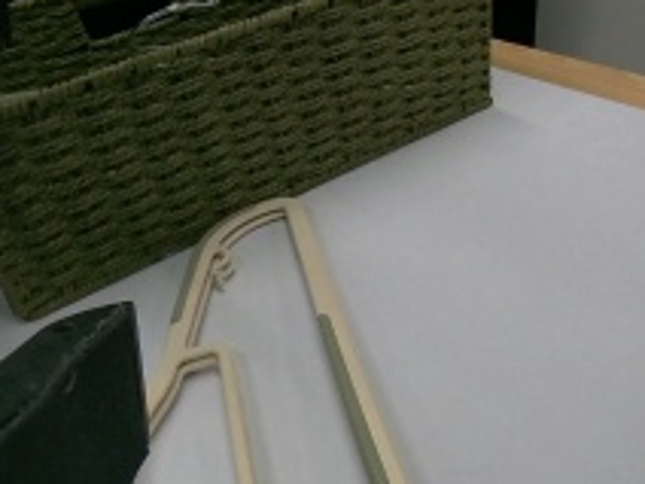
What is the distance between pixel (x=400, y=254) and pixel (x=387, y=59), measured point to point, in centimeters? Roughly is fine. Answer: Best guess: 15 cm.
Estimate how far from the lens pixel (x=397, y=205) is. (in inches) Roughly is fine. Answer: Depth: 17 in.
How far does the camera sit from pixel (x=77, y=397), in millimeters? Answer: 79 mm.
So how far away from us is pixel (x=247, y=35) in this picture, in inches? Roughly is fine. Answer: The camera is 16 in from pixel (x=247, y=35).
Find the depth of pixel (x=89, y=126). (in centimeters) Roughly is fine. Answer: I'd estimate 37 cm.
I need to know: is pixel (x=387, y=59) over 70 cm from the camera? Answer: No
